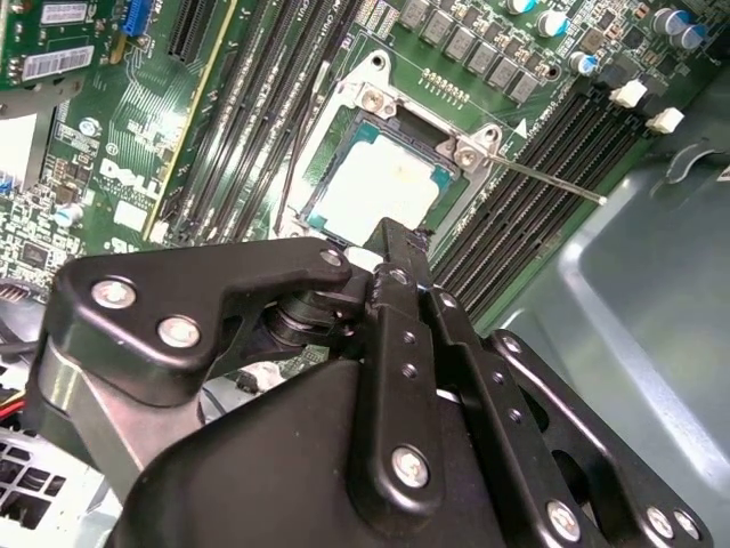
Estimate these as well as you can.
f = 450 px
Of the point at (613, 469) and the point at (63, 83), the one with the larger depth is the point at (63, 83).
Relative to the camera, the point at (570, 301) sits at a depth of 199 millimetres.
The scene depth at the point at (18, 140) is 184 millimetres.
Along the camera's viewing axis, the point at (516, 486) is 69 millimetres out.
The point at (321, 255) sits 110 millimetres from the camera.
Looking through the camera, the point at (456, 380) is about 98 millimetres away.
